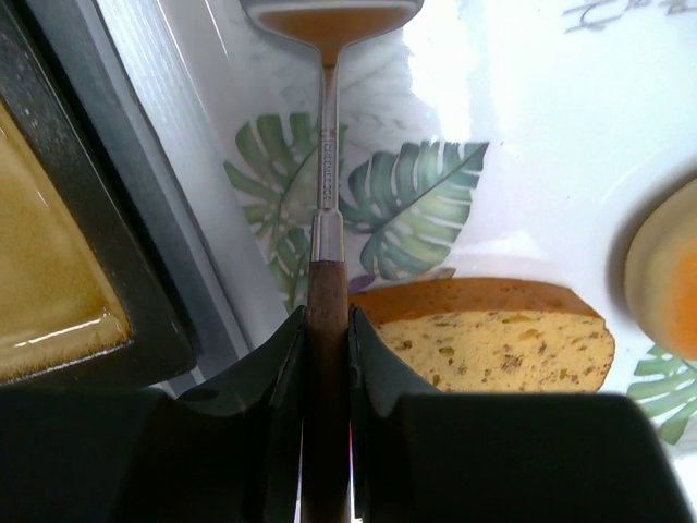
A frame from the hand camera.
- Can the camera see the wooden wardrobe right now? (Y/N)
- N
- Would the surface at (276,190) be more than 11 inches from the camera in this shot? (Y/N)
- N
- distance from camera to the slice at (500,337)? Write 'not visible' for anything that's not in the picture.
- approximately 6.9 inches
